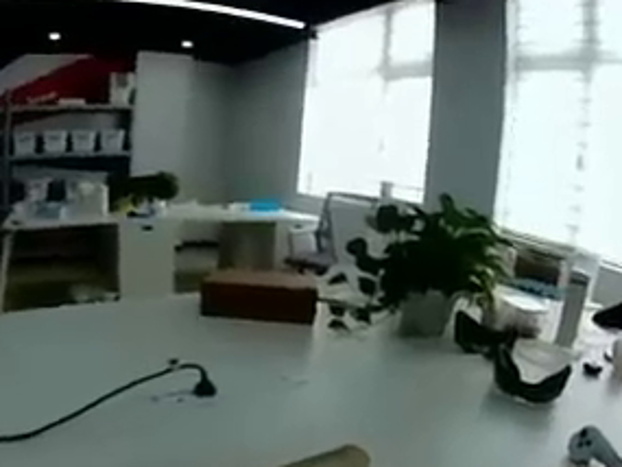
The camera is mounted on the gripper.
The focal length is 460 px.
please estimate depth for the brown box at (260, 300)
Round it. 116 centimetres
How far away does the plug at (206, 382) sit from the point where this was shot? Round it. 74 centimetres
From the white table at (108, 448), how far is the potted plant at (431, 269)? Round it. 86 centimetres
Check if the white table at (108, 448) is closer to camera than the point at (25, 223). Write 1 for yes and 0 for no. 1
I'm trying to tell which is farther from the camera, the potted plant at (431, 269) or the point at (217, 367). the potted plant at (431, 269)
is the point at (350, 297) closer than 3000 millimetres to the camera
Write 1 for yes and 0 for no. 1
